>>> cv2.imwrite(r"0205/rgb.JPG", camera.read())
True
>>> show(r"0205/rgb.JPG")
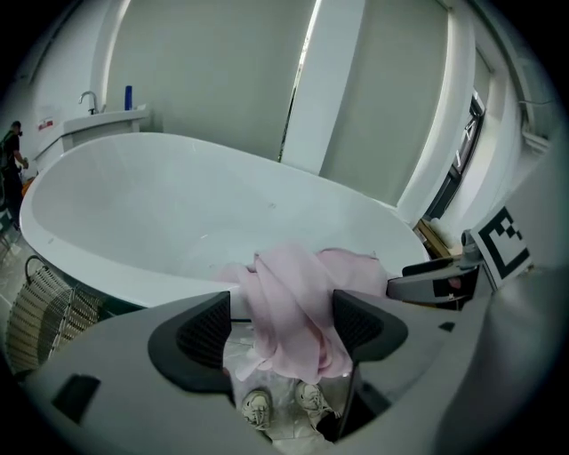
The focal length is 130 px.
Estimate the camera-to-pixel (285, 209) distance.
68.8cm
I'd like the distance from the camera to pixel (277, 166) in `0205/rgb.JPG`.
60.2cm
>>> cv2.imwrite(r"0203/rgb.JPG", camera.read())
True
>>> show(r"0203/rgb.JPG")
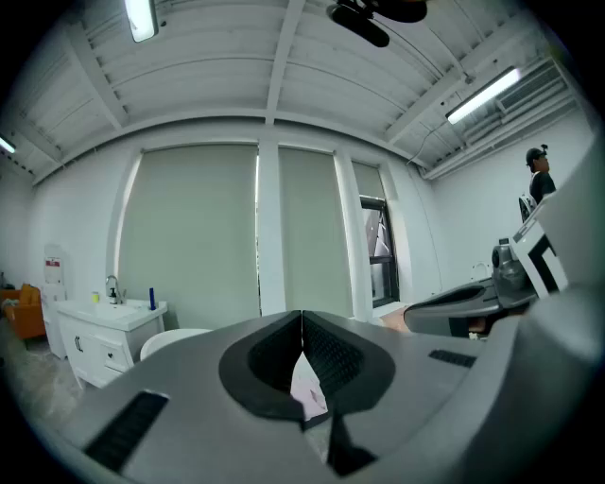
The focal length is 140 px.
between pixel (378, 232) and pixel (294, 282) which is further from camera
pixel (378, 232)
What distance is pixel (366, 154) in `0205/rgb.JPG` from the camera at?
71.5cm
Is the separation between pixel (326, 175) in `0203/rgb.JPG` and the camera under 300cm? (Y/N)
Y
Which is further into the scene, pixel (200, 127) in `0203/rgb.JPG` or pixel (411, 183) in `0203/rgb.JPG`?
pixel (411, 183) in `0203/rgb.JPG`
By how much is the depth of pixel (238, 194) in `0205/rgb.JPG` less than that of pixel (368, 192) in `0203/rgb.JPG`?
125.9cm
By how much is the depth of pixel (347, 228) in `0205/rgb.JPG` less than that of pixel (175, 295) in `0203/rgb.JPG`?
27.6cm
